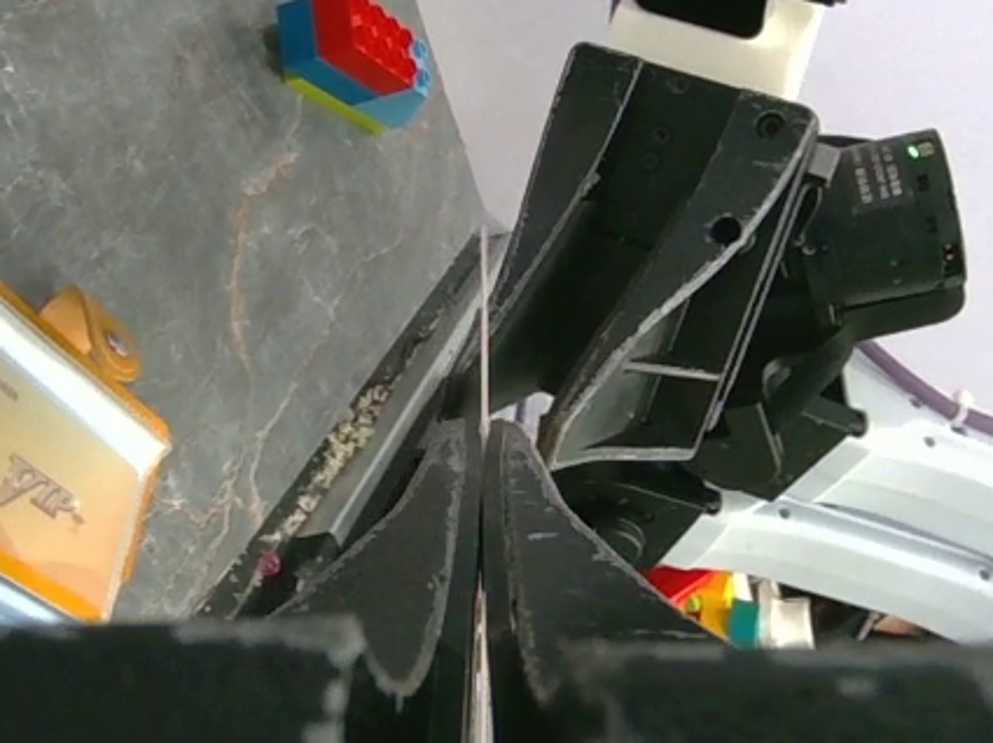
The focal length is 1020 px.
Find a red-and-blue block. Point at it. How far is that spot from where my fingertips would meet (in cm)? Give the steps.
Where the fingertips would meet: pixel (483, 447), depth ~ 14.9 cm
Red-and-blue block: pixel (353, 54), depth ~ 47.1 cm
Forward = object depth - fingertip depth = 47.1 - 14.9 = 32.2 cm
Right of the fingertips ~ -6.5 cm
Down from the fingertips ~ -14.3 cm
Total distance = sqrt(forward**2 + right**2 + down**2) = sqrt(32.2**2 + (-6.5)**2 + (-14.3)**2) = 35.8 cm
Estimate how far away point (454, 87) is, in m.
0.724
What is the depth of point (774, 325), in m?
0.375
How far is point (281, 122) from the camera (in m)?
0.480
